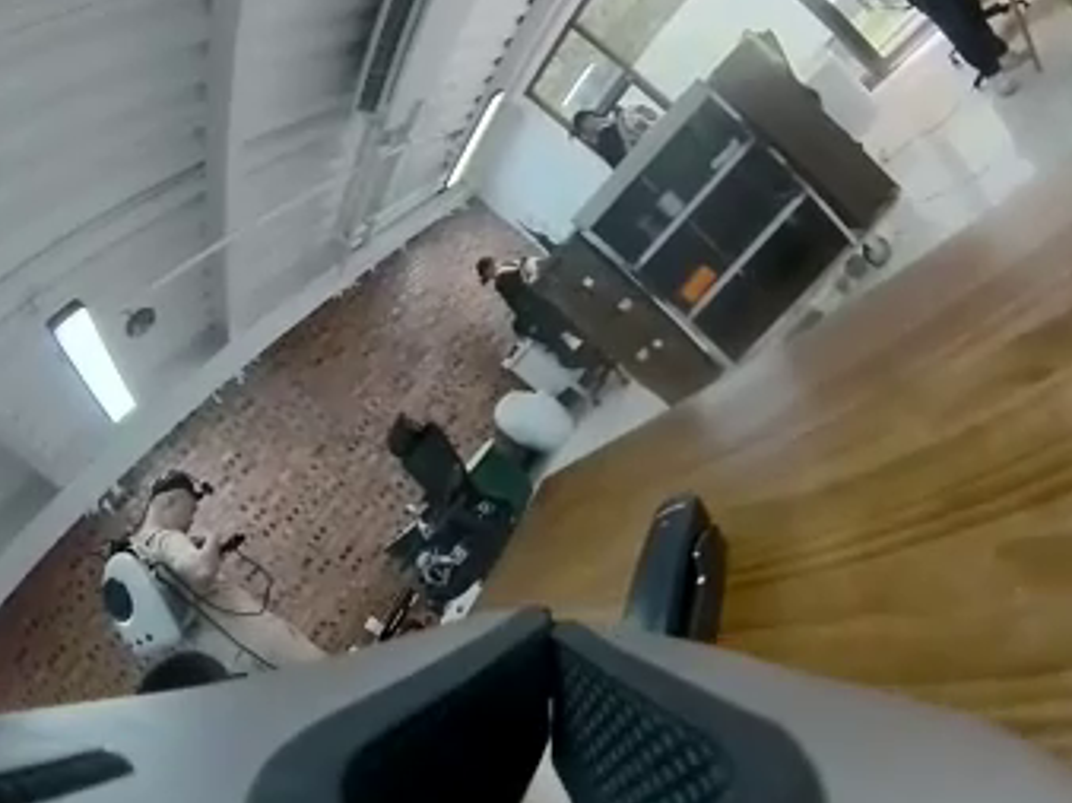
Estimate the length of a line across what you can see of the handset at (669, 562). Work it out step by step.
Physical size ≈ 6.4 cm
Opposite edges: (637, 556), (724, 574)
Size in pixels = √((724 − 637)² + (574 − 556)²) = 89 px
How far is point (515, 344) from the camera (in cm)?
455.8
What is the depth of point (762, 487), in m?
0.362
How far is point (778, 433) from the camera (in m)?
0.393
